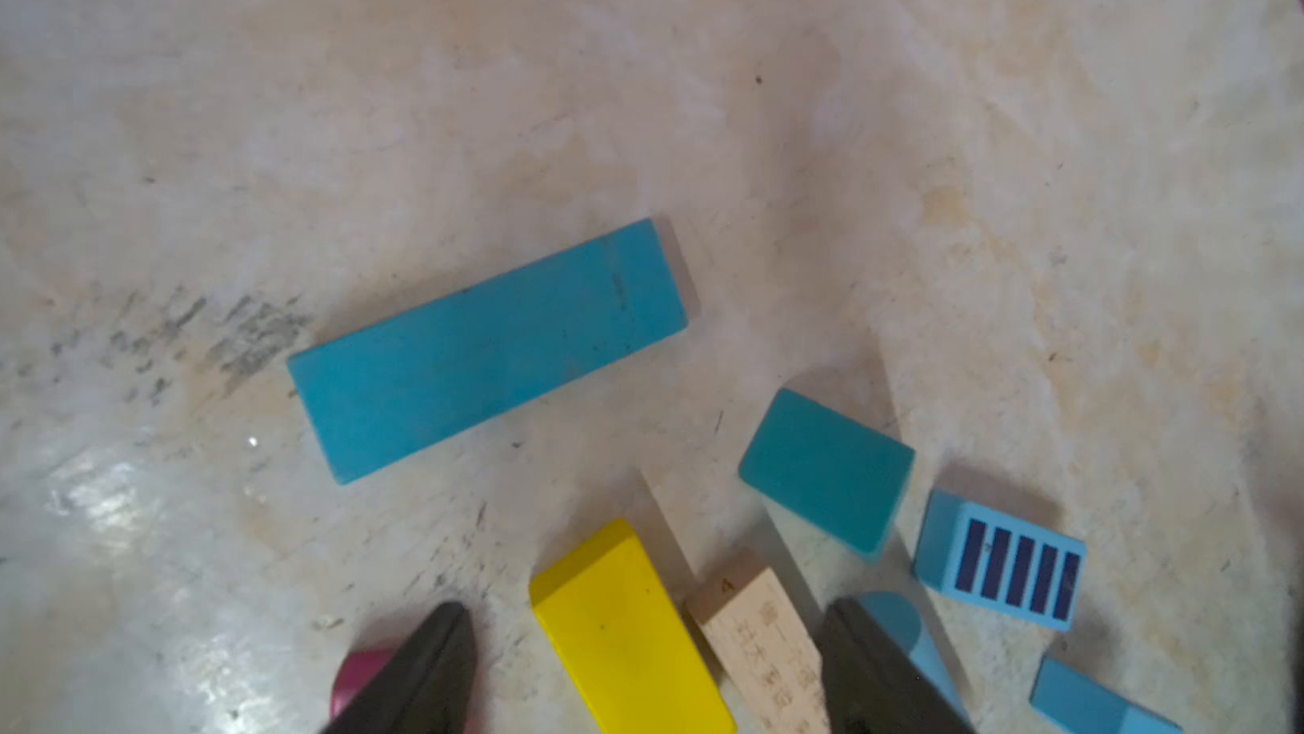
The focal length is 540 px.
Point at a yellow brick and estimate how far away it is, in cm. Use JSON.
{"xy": [628, 661], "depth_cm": 13.4}
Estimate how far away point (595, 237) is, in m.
0.151
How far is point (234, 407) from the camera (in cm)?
12.5
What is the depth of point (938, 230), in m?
0.187
